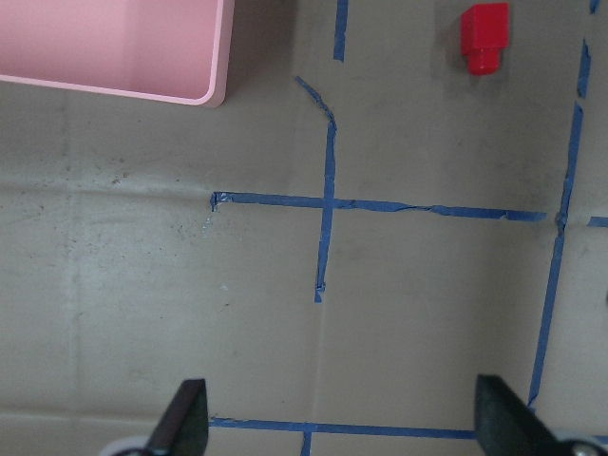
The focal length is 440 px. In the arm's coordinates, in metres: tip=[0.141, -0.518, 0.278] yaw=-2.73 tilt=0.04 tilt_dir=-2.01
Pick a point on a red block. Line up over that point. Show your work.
Red block: at (483, 36)
Spot straight below the gripper: (310, 261)
Offset right in the image ≈ 0.155 m
Offset up in the image ≈ 0.202 m
Image right, in the arm's axes = (cos(yaw), sin(yaw)) = (cos(-2.73), sin(-2.73)) = (-0.916, -0.400)
Image up, in the arm's axes = (-sin(yaw), cos(yaw)) = (0.400, -0.916)
Move = offset right × image right + offset up × image up = 0.155 × (-0.916, -0.400) + 0.202 × (0.400, -0.916) = (-0.061, -0.247) m
Target = tip + move = (0.141, -0.518) + (-0.061, -0.247) = (0.080, -0.765) m
Length of the move = √((-0.061)² + (-0.247)²) = 0.254 m
Lined up before moving (within 0.02 m)? 0.254 ≥ 0.02, so no
